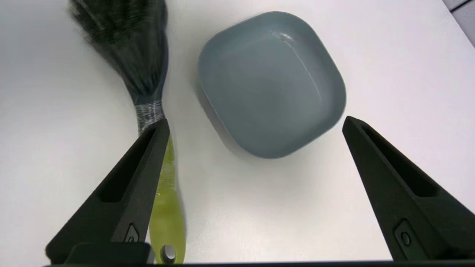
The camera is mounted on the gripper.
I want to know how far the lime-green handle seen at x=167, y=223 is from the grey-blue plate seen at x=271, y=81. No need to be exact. Around 17 centimeters.
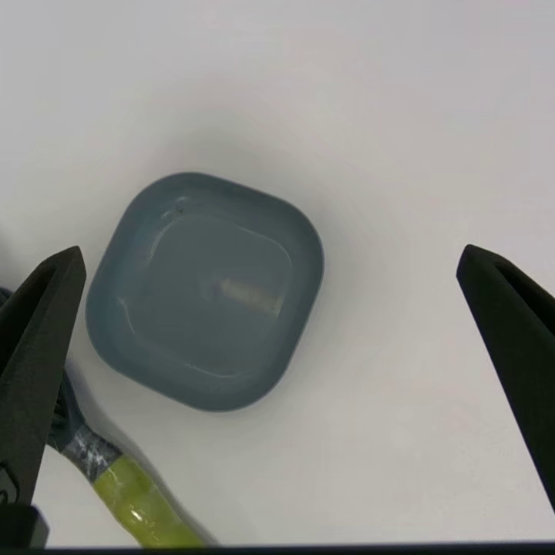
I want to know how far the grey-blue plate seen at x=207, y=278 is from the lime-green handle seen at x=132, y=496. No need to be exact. Around 14 centimeters.
